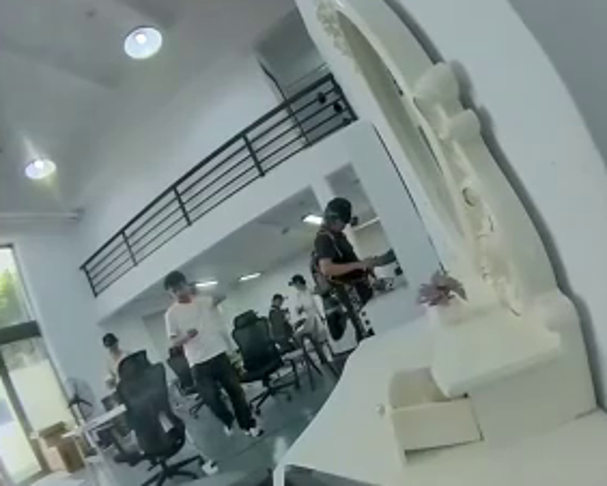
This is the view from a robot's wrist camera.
Would you say point (207, 29) lies more than 1.9 metres from where the camera is? (Y/N) -> Y
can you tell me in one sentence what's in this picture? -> a tilted view of a bright, high-ceilinged workspace with several people and black office chairs, with an ornate white vanity and mirror up close on the right.
Does point (151, 446) fall at a range of less than 3.9 metres from the camera? (Y/N) -> Y
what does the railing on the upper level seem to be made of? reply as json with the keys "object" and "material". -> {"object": "railing", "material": "metal"}
What's farther from the viewpoint: point (212, 37) or the drawer at (433, 416)? -> point (212, 37)
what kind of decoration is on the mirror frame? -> carved, curly relief
How long would a straight line from point (212, 37) to the drawer at (433, 416) be? Report lengths in m. -> 6.02
